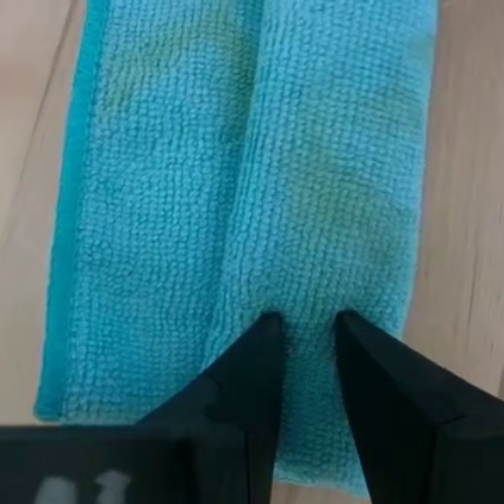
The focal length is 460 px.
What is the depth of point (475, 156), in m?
0.118
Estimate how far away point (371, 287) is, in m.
0.095
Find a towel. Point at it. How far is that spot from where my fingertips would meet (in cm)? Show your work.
Where the fingertips would meet: at (304, 336), depth ≈ 11.0 cm
Towel: at (238, 205), depth ≈ 9.4 cm
Ahead = object depth - fingertip depth = 9.4 - 11.0 = -1.6 cm
Right of the fingertips ≈ -1.5 cm
Down from the fingertips ≈ -3.0 cm
Straight-line distance = √(ahead² + right² + down²) = √((-1.6)² + (-1.5)² + (-3.0)²) = 3.7 cm
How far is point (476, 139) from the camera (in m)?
0.118
